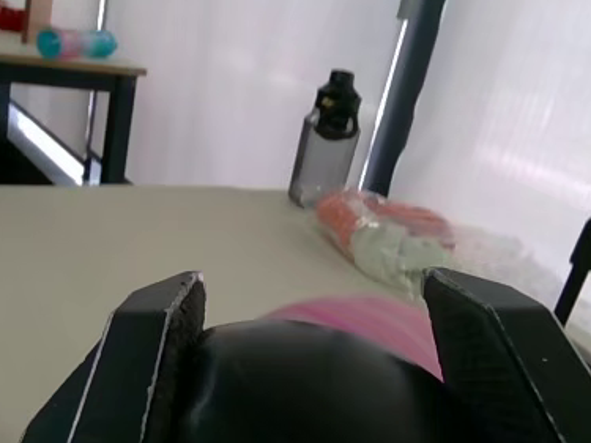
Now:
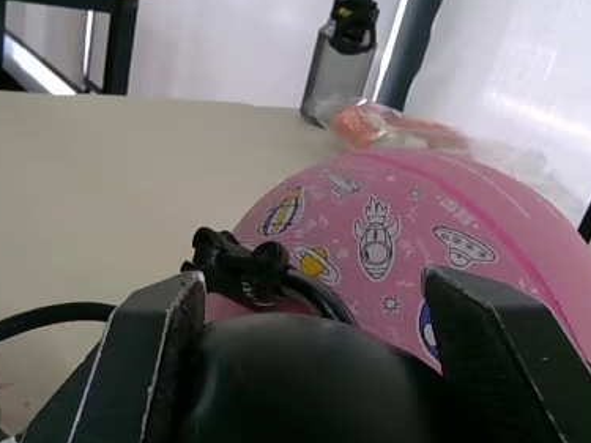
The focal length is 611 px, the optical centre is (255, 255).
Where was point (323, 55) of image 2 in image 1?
[309, 142]
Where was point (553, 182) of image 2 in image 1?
[530, 264]
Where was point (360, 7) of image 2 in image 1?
[342, 97]
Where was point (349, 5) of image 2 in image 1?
[331, 96]
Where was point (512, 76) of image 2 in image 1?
[491, 157]
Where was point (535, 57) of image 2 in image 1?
[511, 140]
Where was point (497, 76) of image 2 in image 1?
[477, 157]
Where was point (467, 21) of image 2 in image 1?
[447, 104]
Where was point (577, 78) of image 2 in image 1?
[552, 160]
